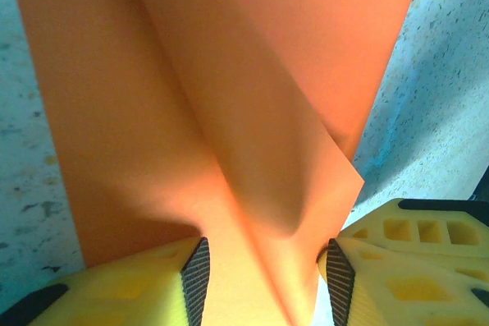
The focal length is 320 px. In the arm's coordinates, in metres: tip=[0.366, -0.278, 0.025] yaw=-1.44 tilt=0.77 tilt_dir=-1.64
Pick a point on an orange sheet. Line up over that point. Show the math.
Orange sheet: at (162, 52)
Spot straight below the gripper: (250, 237)
Error right in the image ≈ -0.014 m
Error up in the image ≈ 0.060 m
Image right, in the arm's axes = (cos(yaw), sin(yaw)) = (cos(-1.44), sin(-1.44)) = (0.130, -0.991)
Image up, in the arm's axes = (-sin(yaw), cos(yaw)) = (0.991, 0.130)
Move = error right · image right + error up · image up = -0.014 · (0.130, -0.991) + 0.060 · (0.991, 0.130) = (0.058, 0.022) m
Goal = tip + move = (0.366, -0.278) + (0.058, 0.022) = (0.424, -0.256) m
Distance to move = √(0.058² + 0.022²) = 0.062 m
Lined up already (within 0.02 m)? 0.062 ≥ 0.02, so no
